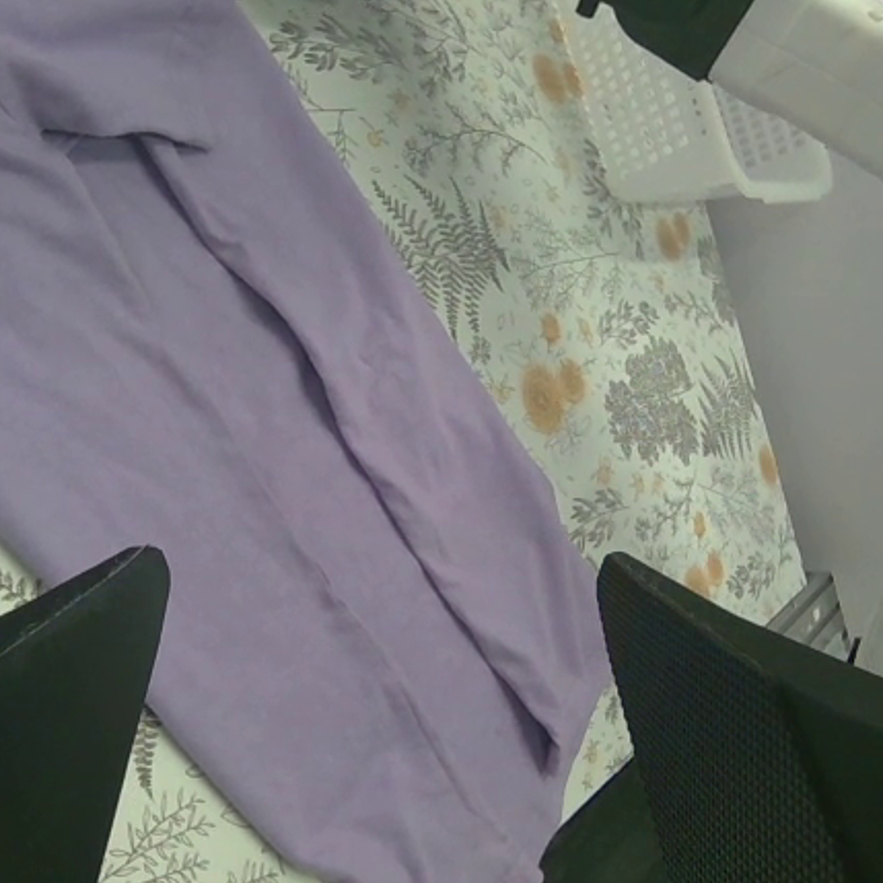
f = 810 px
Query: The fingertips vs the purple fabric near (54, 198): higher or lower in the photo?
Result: lower
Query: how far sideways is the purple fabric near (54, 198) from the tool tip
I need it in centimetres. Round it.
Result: left 12 centimetres
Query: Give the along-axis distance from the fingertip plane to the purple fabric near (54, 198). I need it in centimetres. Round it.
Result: 19 centimetres
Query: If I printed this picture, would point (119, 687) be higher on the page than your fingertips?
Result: no
